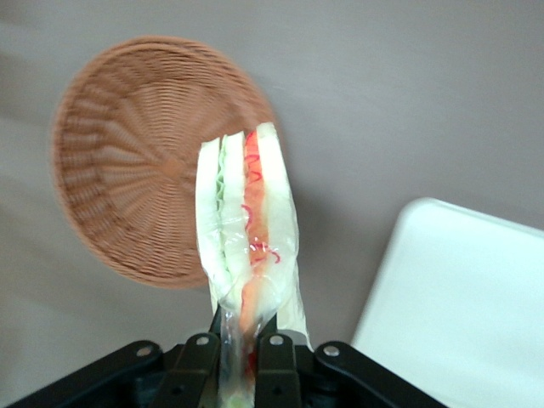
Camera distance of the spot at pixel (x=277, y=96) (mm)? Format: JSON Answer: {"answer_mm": 400}
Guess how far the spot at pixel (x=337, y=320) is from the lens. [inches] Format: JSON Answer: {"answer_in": 17.4}
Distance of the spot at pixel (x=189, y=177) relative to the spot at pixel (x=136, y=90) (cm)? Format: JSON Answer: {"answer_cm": 12.5}
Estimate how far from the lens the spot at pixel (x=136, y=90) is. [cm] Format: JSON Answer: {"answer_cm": 40.7}
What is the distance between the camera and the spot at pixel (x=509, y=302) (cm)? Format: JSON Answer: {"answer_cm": 40.2}
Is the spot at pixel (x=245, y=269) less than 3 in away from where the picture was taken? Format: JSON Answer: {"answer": false}
